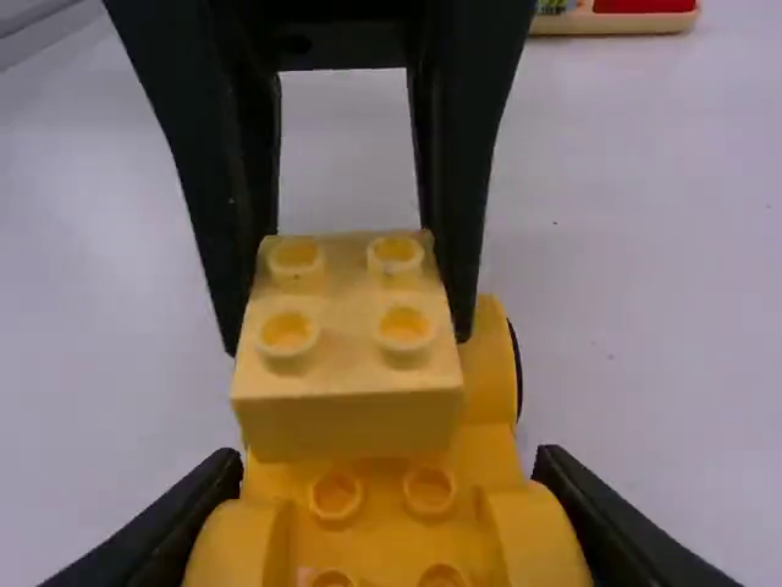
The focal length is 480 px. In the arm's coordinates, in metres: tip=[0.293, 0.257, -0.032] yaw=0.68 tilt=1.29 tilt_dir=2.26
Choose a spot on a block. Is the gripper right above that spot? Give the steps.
Block: at (348, 372)
Where the gripper would land: (395, 475)
Gap right in the image: about -0.007 m
Gap up in the image: about -0.002 m
Image right, in the arm's axes = (cos(yaw), sin(yaw)) = (cos(0.68), sin(0.68)) = (0.778, 0.629)
Image up, in the arm's axes = (-sin(yaw), cos(yaw)) = (-0.629, 0.778)
Move = gap right * image right + gap up * image up = -0.007 * (0.778, 0.629) + (-0.002) * (-0.629, 0.778) = (-0.004, -0.006) m
Goal = tip + move = (0.293, 0.257) + (-0.004, -0.006) = (0.289, 0.251) m
Length of the move = sqrt((-0.004)^2 + (-0.006)^2) = 0.007 m
Lined up (within 0.02 m)? 0.007 < 0.02, so yes
